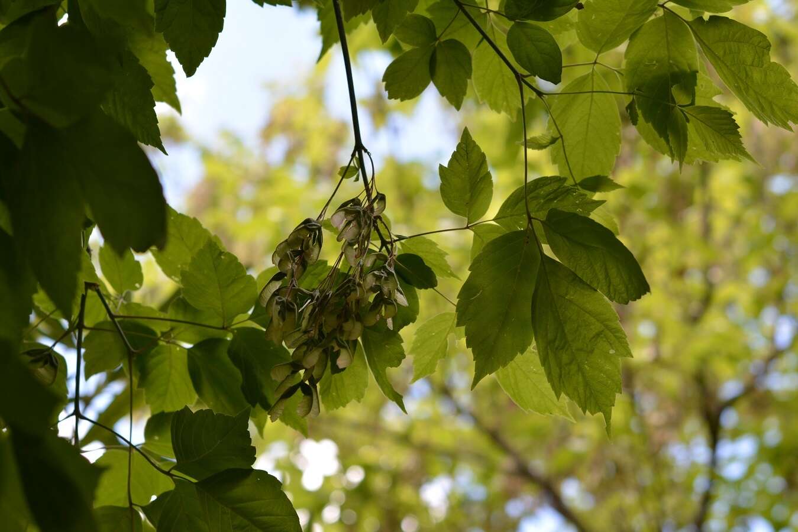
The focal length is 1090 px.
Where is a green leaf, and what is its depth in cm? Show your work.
Position in the image: (578, 340)
Edge pixels: (548, 257), (608, 431)
Apparent size = √((608 − 548)² + (431 − 257)²) = 184 px
True size ≈ 8.9 cm
Distance from the camera = focal length × true size ÷ apparent size = 1090 × 8.9 ÷ 184 = 52.7 cm
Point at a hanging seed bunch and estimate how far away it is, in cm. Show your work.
Position in the image: (329, 301)
Edge pixels: (275, 419), (377, 194)
Apparent size = √((377 − 275)² + (419 − 194)²) = 247 px
True size ≈ 11.6 cm
Distance from the camera = focal length × true size ÷ apparent size = 1090 × 11.6 ÷ 247 = 51.2 cm
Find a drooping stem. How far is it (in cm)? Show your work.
Position in the image: (78, 369)
Edge pixels: (77, 447), (84, 287)
Apparent size = √((84 − 77)² + (447 − 287)²) = 160 px
True size ≈ 8.4 cm
Distance from the camera = focal length × true size ÷ apparent size = 1090 × 8.4 ÷ 160 = 57.2 cm
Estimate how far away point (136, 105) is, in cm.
50.9
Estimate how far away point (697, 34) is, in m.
0.570
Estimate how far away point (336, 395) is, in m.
0.568
